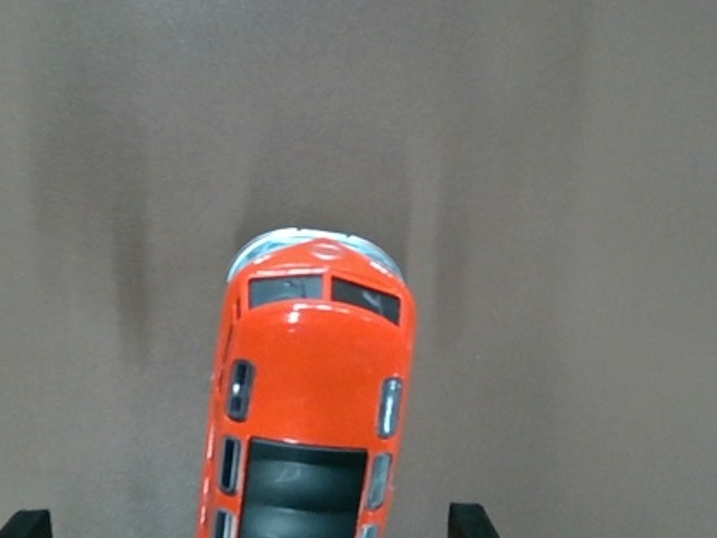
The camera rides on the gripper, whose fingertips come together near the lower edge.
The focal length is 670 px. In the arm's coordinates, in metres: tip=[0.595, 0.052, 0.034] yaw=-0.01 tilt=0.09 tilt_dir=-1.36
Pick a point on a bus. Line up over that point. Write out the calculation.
Bus: at (300, 475)
Going straight down, the gripper lands at: (254, 520)
Offset right in the picture: about 0.012 m
Offset up in the picture: about 0.017 m
Picture right, in the arm's axes = (cos(yaw), sin(yaw)) = (cos(-0.01), sin(-0.01)) = (1.000, -0.010)
Picture up, in the arm's axes = (-sin(yaw), cos(yaw)) = (0.010, 1.000)
Move = offset right * picture right + offset up * picture up = 0.012 * (1.000, -0.010) + 0.017 * (0.010, 1.000) = (0.012, 0.017) m
Goal = tip + move = (0.595, 0.052) + (0.012, 0.017) = (0.607, 0.069) m
Distance to move = sqrt(0.012^2 + 0.017^2) = 0.021 m
Lined up to begin with (within 0.02 m)? 0.021 >= 0.02, so no
